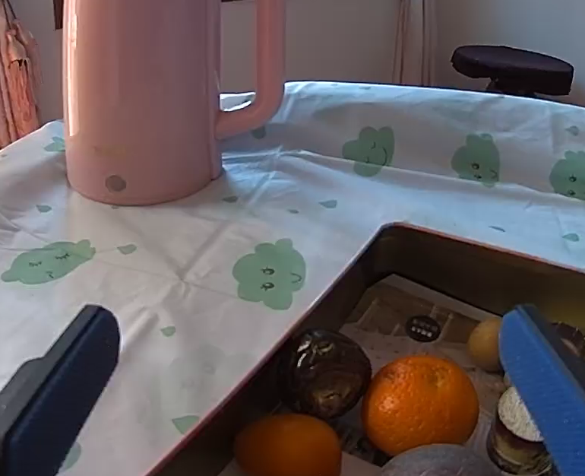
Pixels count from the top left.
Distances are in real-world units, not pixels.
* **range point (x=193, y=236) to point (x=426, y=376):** 20.0 cm
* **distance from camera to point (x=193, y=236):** 31.8 cm
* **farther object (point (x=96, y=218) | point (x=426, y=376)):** point (x=96, y=218)
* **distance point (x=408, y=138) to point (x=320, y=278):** 18.7 cm
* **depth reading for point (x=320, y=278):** 28.3 cm
